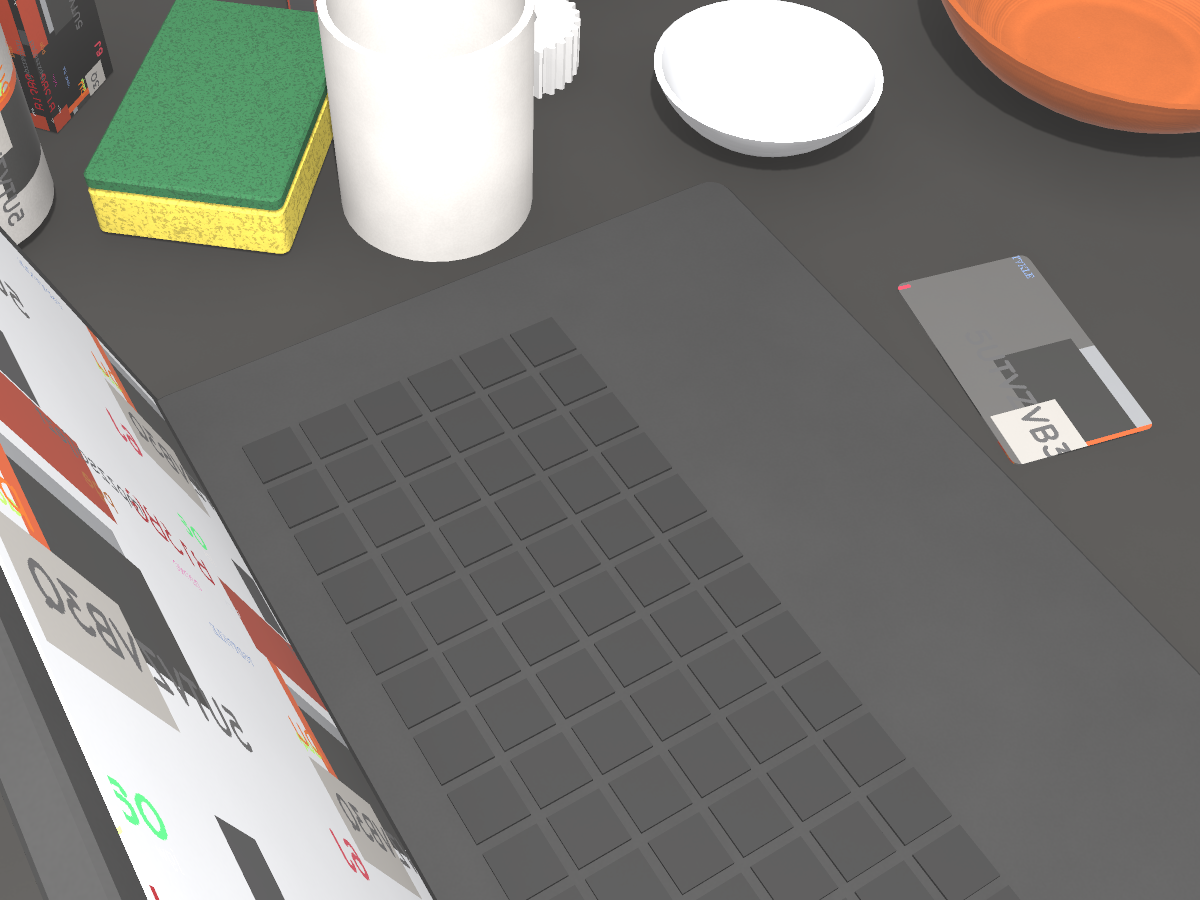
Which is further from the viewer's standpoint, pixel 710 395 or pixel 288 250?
pixel 288 250

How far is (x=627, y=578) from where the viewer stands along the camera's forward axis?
41.9 centimetres

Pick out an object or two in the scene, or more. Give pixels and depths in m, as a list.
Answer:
- bowl [767, 76]: 0.582 m
- sponge [218, 130]: 0.510 m

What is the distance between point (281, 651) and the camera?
0.371 metres

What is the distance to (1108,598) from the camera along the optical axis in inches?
16.68

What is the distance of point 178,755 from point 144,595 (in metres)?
0.054

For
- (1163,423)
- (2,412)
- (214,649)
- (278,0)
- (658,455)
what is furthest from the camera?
(278,0)

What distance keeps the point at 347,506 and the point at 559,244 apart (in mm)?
131

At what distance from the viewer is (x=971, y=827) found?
37.7 cm

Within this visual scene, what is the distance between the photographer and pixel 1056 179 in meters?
0.557

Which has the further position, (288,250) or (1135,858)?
(288,250)

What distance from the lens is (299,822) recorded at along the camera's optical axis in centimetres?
26.7

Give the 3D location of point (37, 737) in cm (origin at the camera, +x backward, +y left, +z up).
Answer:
(-17.3, 6.8, -3.5)

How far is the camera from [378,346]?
1.547 feet

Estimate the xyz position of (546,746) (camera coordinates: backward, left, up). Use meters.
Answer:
(-0.385, 0.014, -0.079)

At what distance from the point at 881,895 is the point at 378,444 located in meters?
0.199

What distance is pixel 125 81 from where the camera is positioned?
0.568m

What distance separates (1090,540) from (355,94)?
0.274 meters
